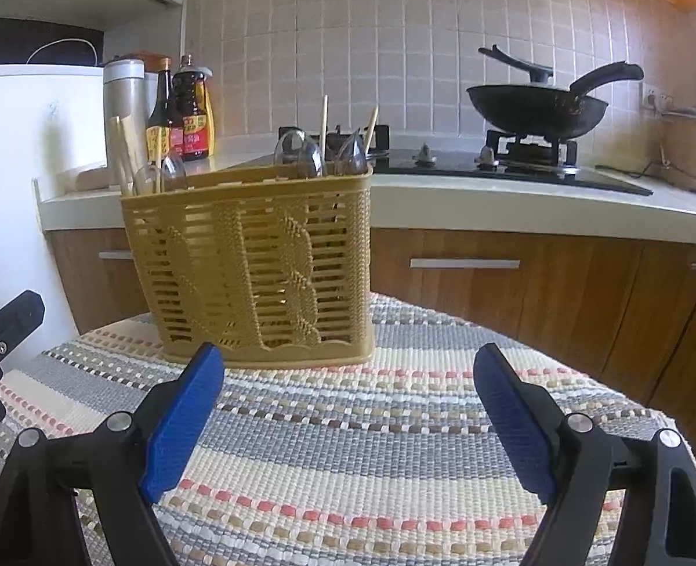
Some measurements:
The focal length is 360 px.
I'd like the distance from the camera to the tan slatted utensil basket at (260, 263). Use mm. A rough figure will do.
233
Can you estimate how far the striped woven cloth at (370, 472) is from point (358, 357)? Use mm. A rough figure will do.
102
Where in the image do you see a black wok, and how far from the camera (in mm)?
(539, 104), 499 millimeters
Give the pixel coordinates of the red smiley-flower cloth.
No red smiley-flower cloth in view.
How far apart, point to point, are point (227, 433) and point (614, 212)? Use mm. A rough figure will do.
489
